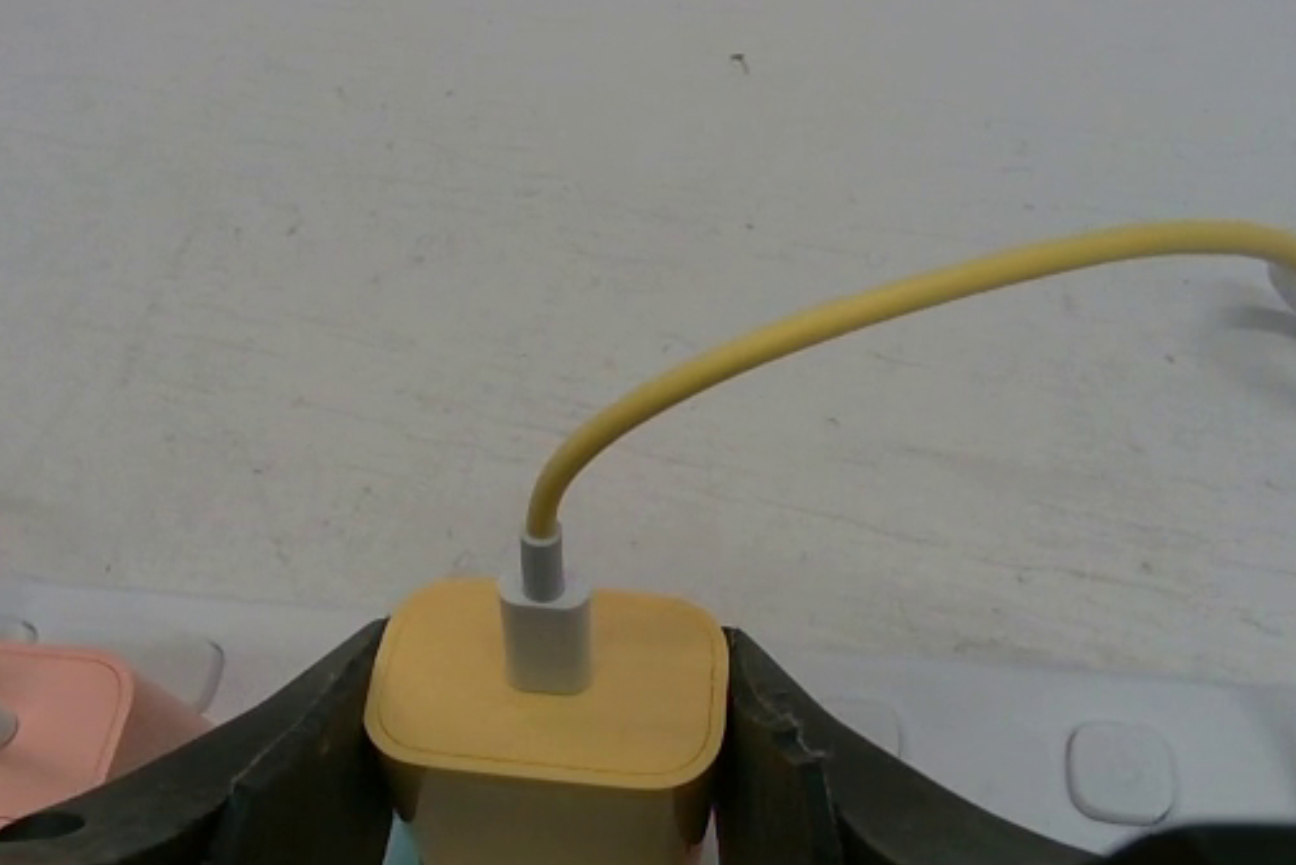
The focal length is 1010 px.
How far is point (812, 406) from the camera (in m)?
0.238
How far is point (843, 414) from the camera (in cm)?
23.5
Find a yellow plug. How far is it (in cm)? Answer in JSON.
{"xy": [555, 807], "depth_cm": 11.8}
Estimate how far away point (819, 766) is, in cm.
9.4
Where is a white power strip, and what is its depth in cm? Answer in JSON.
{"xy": [1091, 758], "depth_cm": 18.9}
